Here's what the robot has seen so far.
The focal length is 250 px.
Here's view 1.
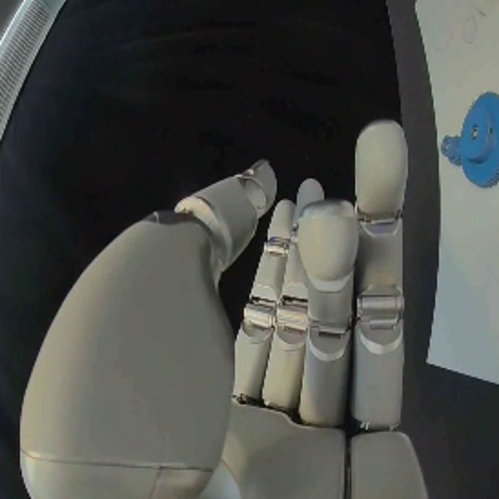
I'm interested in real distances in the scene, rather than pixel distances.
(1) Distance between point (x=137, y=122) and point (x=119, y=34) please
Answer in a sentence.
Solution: The estimated distance from point (x=119, y=34) to point (x=137, y=122) is 16.7 inches.
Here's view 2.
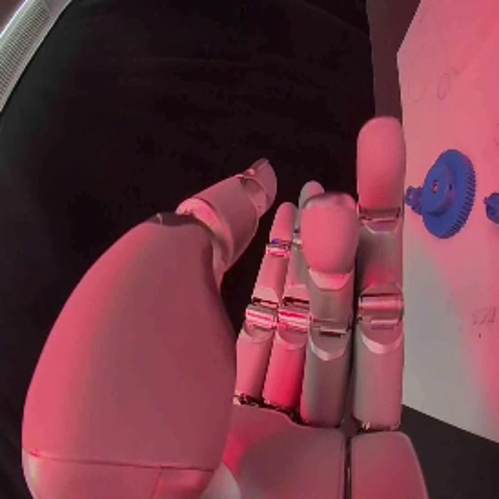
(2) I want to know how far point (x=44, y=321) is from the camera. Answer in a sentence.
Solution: From where the picture was taken, point (x=44, y=321) is about 22.6 inches away.
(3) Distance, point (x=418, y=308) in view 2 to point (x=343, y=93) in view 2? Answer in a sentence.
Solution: The real-world distance between point (x=418, y=308) in view 2 and point (x=343, y=93) in view 2 is approximately 27.1 inches.
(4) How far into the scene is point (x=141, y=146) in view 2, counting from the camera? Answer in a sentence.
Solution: Point (x=141, y=146) in view 2 is at a depth of 27.2 inches.
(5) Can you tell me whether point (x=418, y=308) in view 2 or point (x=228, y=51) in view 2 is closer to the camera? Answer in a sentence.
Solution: In the comparison between point (x=418, y=308) in view 2 and point (x=228, y=51) in view 2, the closer to the camera is point (x=418, y=308) in view 2.
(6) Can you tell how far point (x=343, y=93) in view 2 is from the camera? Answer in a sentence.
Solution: The picture puts point (x=343, y=93) in view 2 at a depth of 28.2 inches.
